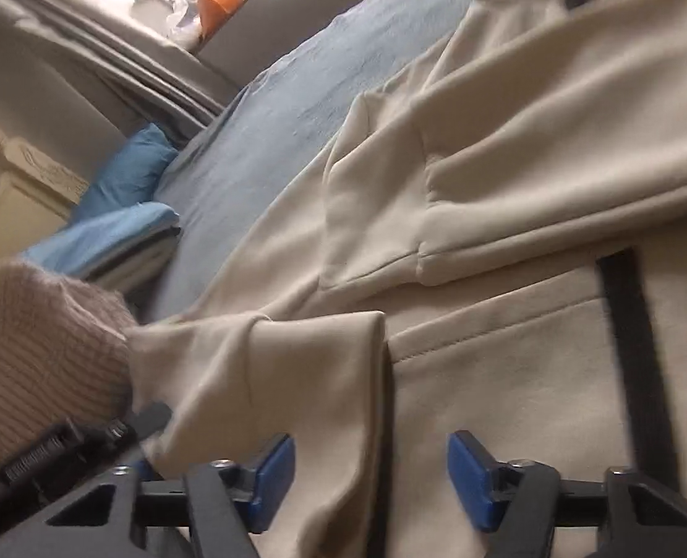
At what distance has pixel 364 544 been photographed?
0.156m

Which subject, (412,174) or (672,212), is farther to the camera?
(412,174)

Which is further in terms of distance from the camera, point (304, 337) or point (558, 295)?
point (304, 337)

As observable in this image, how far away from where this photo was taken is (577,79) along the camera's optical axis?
194 millimetres

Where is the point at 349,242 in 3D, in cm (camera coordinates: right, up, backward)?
(0.3, 2.0, -25.6)

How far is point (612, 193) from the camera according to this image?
15.2 centimetres

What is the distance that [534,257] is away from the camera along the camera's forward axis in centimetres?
17.0

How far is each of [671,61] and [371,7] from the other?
60.3 cm

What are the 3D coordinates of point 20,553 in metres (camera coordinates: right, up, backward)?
(-0.050, -0.039, -0.047)

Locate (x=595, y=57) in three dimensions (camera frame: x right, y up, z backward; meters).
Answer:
(0.125, 0.118, -0.192)

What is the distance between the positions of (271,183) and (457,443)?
1.226 feet

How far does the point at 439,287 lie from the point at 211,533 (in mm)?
154

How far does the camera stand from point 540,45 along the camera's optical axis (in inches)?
8.43

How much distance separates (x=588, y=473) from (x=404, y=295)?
118 mm

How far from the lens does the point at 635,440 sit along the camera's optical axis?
0.111m

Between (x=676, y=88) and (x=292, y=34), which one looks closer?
(x=676, y=88)

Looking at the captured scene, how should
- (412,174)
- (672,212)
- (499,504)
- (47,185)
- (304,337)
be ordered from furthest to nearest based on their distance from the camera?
1. (47,185)
2. (412,174)
3. (304,337)
4. (672,212)
5. (499,504)

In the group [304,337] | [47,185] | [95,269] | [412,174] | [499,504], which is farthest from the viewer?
[47,185]

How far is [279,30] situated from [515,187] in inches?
56.49

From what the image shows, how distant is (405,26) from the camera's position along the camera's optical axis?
0.471 m

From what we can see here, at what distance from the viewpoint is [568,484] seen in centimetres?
8.3

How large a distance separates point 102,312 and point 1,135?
1199 millimetres

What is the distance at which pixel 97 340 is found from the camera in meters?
0.426
